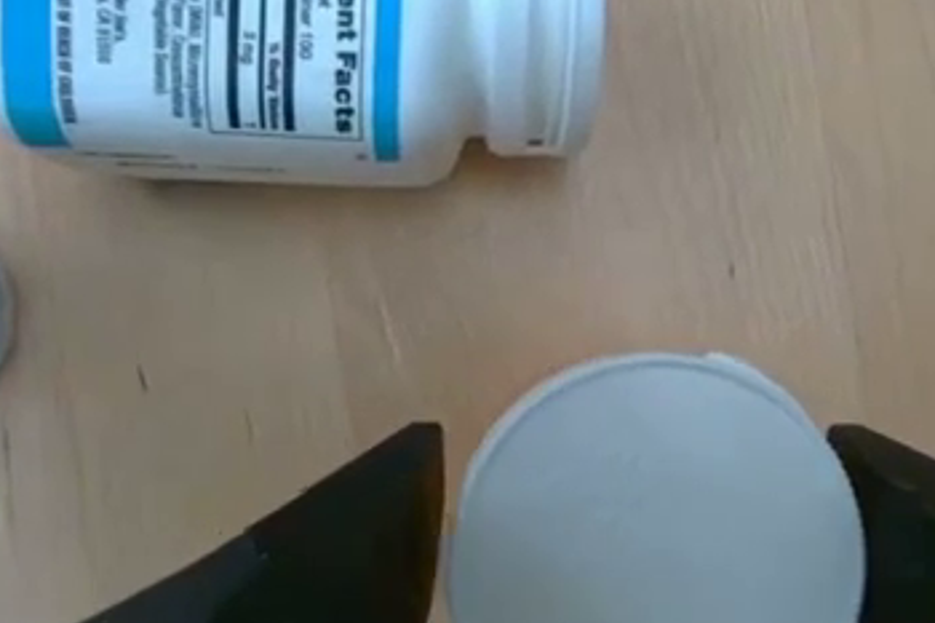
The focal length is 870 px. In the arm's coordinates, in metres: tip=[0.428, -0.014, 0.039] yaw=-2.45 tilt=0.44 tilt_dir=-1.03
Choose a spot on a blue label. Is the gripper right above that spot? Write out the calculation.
Blue label: pixel (244, 12)
Where the gripper would land: (641, 479)
Error right in the picture ≈ -0.053 m
Error up in the picture ≈ 0.060 m
Picture right, in the arm's axes = (cos(yaw), sin(yaw)) = (cos(-2.45), sin(-2.45)) = (-0.770, -0.638)
Picture up, in the arm's axes = (-sin(yaw), cos(yaw)) = (0.638, -0.770)
Move = error right × picture right + error up × picture up = -0.053 × (-0.770, -0.638) + 0.060 × (0.638, -0.770) = (0.079, -0.012) m
Goal = tip + move = (0.428, -0.014) + (0.079, -0.012) = (0.507, -0.026) m
Length of the move = √(0.079² + (-0.012)²) = 0.080 m
Lined up (within 0.02 m)? 0.080 ≥ 0.02, so no
